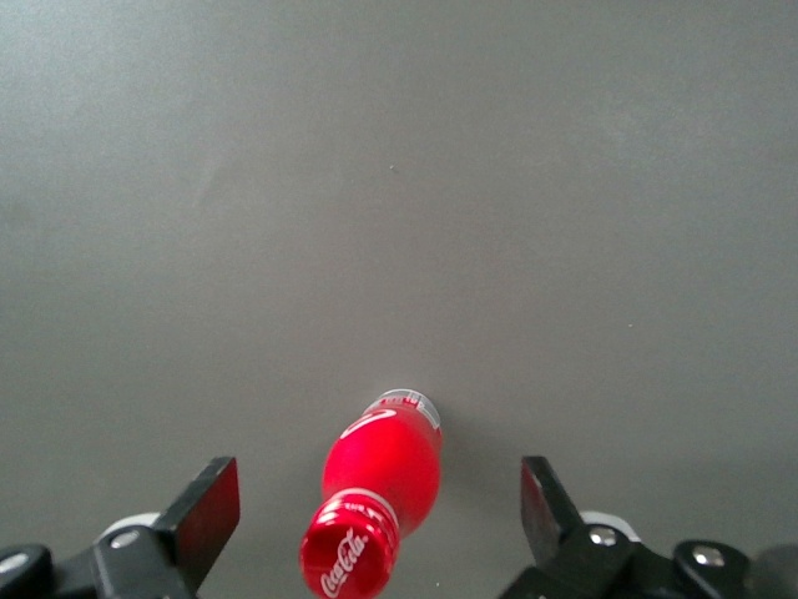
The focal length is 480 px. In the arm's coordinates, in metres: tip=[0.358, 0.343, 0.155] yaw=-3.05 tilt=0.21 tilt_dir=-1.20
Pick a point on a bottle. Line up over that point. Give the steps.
Bottle: pixel (375, 498)
Spot straight below the gripper: (382, 450)
Offset right in the picture ~ 0.002 m
Offset up in the picture ~ -0.007 m
Picture right, in the arm's axes = (cos(yaw), sin(yaw)) = (cos(-3.05), sin(-3.05)) = (-0.996, -0.091)
Picture up, in the arm's axes = (-sin(yaw), cos(yaw)) = (0.091, -0.996)
Move = offset right * picture right + offset up * picture up = 0.002 * (-0.996, -0.091) + (-0.007) * (0.091, -0.996) = (-0.003, 0.007) m
Target = tip + move = (0.358, 0.343) + (-0.003, 0.007) = (0.355, 0.350) m
Distance to move = sqrt((-0.003)**2 + 0.007**2) = 0.008 m
Lined up before the move (within 0.02 m)? 0.008 < 0.02, so yes
